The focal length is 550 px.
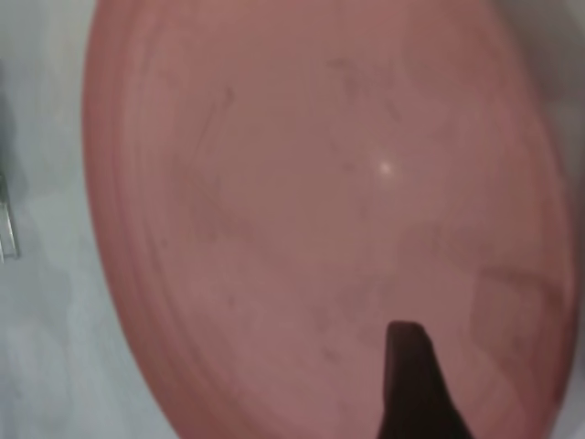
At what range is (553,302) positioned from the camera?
0.376 ft

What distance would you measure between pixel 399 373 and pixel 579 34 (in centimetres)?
7.6

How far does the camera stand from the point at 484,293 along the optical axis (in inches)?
4.96

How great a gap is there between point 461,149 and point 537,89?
0.020 metres

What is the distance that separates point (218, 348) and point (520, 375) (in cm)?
11.9

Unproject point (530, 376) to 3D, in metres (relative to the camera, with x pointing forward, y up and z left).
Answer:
(0.121, -0.033, -0.053)

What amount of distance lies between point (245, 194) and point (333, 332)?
53 mm

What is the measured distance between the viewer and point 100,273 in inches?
11.72

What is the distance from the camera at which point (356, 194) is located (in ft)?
0.487

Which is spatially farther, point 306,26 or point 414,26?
point 306,26

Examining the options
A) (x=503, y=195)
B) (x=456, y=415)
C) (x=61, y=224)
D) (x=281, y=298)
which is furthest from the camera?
(x=61, y=224)

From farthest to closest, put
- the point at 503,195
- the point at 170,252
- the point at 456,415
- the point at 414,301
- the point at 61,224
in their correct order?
the point at 61,224 → the point at 170,252 → the point at 414,301 → the point at 503,195 → the point at 456,415

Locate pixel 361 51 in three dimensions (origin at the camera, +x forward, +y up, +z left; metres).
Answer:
(0.137, 0.042, -0.018)

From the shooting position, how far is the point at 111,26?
22.0 centimetres

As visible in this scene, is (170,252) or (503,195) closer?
(503,195)

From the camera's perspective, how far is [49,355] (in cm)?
38.2

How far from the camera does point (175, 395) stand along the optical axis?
23.3 centimetres

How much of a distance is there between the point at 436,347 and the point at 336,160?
0.055 metres

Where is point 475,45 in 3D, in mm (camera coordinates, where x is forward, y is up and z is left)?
(117, 37, -39)

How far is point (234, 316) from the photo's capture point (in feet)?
0.662

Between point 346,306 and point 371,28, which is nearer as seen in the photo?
point 371,28

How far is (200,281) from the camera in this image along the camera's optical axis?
0.213 m

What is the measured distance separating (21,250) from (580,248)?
0.360m
